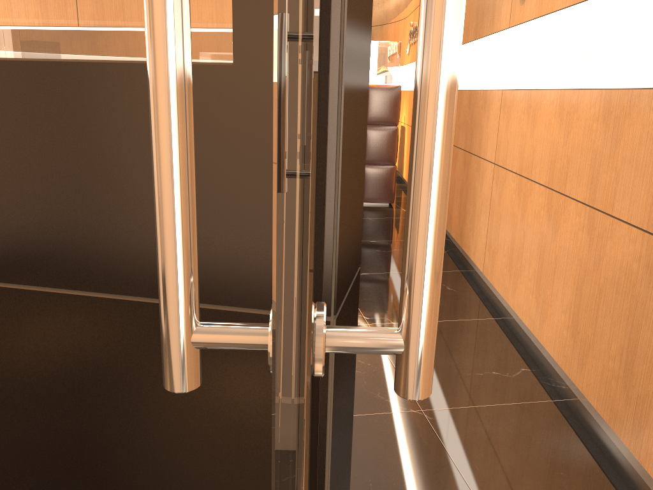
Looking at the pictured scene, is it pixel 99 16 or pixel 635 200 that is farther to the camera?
pixel 635 200

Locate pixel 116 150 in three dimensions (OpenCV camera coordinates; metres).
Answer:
(-0.45, -0.20, 1.21)

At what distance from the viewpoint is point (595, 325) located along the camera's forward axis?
2482 mm

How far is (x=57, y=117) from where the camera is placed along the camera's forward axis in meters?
1.22

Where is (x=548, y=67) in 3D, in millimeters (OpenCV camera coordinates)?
(1226, -979, 3129)

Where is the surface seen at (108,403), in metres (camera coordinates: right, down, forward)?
(-0.53, 0.39, 1.38)

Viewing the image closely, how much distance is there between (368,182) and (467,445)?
16.7ft

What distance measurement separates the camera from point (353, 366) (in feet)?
5.31

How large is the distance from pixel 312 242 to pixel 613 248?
7.86 ft

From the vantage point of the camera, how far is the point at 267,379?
1.28 m

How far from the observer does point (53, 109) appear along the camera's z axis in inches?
47.8

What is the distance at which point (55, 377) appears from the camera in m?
1.40

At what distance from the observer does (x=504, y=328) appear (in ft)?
11.6

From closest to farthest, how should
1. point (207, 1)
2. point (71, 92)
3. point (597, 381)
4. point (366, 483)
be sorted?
point (207, 1) → point (71, 92) → point (366, 483) → point (597, 381)

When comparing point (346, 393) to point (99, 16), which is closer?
point (99, 16)

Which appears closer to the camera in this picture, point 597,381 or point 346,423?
point 346,423

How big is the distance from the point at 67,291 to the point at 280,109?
1239 millimetres

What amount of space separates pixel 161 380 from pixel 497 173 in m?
3.20

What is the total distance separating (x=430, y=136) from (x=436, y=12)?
65 mm

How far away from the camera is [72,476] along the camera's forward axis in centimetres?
147

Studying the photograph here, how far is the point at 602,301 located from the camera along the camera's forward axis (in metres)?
2.43

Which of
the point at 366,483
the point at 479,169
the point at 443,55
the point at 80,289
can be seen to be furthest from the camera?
the point at 479,169

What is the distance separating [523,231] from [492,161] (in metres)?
0.87
